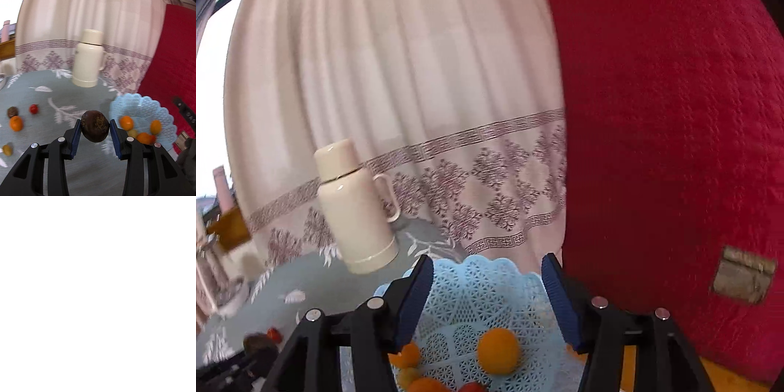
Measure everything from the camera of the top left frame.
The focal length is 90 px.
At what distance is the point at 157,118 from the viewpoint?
267mm

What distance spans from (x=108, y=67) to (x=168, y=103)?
0.717m

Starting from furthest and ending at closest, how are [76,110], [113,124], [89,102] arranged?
1. [89,102]
2. [76,110]
3. [113,124]

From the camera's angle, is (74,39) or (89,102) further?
(74,39)

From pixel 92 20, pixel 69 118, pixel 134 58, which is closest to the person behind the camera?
pixel 69 118

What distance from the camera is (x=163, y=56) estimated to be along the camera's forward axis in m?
0.791

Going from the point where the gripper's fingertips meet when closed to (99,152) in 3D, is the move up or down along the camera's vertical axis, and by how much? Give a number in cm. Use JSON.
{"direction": "down", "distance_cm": 8.2}

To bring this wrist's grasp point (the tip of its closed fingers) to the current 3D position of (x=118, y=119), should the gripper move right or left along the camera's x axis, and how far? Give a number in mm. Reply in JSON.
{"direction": "right", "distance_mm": 62}

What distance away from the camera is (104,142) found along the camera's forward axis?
20.1cm

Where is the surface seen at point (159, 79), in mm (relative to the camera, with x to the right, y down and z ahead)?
(686, -203, 858)

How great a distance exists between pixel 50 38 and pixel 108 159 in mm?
610

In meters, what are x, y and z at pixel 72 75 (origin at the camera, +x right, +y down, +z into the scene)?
(-0.112, -0.103, 0.398)

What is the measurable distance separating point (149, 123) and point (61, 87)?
351mm

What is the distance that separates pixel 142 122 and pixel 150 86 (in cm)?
86.0

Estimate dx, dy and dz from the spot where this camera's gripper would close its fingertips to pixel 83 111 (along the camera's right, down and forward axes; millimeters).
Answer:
(-39, 5, 142)

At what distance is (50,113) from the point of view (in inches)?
9.27

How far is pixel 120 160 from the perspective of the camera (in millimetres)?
165

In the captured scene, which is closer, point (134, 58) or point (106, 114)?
point (106, 114)

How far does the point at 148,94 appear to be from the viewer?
3.194ft

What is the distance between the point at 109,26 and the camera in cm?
48.2

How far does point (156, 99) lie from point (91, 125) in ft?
3.355

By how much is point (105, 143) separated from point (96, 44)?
340mm

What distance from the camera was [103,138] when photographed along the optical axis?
4.31 inches

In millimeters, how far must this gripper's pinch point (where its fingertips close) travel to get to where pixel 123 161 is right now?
125

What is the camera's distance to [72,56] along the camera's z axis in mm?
555

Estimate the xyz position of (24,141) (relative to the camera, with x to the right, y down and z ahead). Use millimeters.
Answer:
(-169, 101, 145)

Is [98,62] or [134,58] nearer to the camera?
[98,62]
